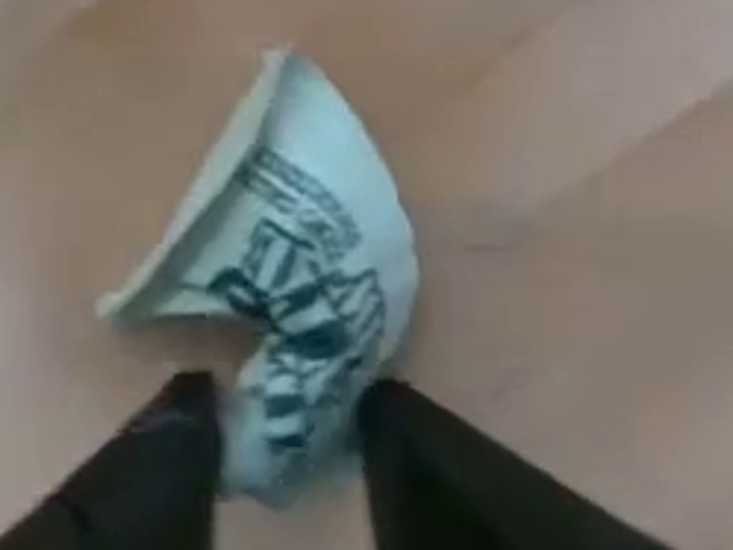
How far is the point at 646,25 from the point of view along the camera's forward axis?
9.9 centimetres

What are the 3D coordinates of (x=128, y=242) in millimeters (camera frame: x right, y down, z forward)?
(-25, -3, 99)

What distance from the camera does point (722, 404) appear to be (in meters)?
0.12

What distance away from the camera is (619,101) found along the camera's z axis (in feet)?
0.34

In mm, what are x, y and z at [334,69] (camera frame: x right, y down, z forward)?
(-4, -21, 96)

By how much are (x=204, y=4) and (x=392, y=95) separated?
21 mm

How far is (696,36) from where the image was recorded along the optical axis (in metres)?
0.10

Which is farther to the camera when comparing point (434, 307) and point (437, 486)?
point (434, 307)

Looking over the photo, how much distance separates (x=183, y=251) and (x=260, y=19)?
2.4 cm

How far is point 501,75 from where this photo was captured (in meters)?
0.10

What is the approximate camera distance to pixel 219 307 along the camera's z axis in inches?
3.76

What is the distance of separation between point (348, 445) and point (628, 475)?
0.114 feet

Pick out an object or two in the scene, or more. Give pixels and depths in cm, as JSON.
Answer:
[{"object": "crumpled bill", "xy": [284, 286], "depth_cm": 9.4}]

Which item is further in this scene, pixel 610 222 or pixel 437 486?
pixel 610 222

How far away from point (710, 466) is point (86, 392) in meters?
0.07

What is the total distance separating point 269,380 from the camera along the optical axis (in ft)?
0.32

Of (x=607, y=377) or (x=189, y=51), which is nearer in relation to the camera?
(x=189, y=51)

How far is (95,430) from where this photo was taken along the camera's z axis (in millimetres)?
107
